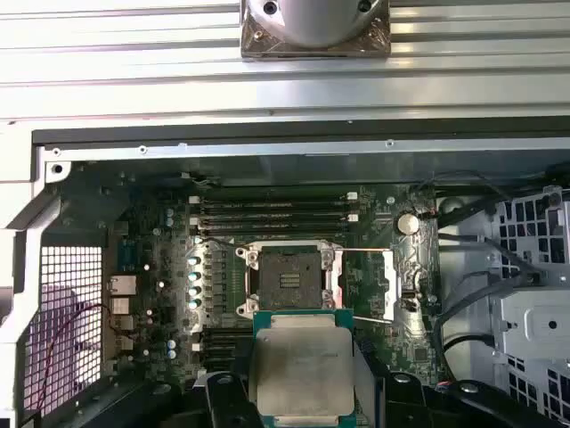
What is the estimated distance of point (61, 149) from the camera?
20.0cm

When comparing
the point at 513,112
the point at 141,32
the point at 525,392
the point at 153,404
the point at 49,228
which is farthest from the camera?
the point at 141,32

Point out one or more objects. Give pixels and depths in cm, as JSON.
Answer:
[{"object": "cpu cover", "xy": [367, 285], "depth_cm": 33.5}]

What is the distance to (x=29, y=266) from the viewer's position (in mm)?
212

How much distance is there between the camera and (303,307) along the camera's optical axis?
33.1 centimetres

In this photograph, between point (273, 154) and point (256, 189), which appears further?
point (256, 189)

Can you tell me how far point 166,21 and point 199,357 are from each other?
0.35 m

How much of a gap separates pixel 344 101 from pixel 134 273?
26.9cm

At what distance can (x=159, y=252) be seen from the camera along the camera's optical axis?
0.34m

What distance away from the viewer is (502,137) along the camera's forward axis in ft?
0.64

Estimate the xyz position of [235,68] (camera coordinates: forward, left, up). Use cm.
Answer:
(37.9, 5.1, 16.1)

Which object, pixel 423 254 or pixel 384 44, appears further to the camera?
pixel 384 44

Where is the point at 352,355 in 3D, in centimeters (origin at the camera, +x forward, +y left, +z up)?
(15.7, -3.1, -6.1)

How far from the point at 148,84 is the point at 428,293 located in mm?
358

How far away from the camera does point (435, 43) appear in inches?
14.81

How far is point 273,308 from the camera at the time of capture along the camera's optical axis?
0.33 meters

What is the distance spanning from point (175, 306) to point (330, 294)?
14.8 cm

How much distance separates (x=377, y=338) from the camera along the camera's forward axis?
33.1 cm
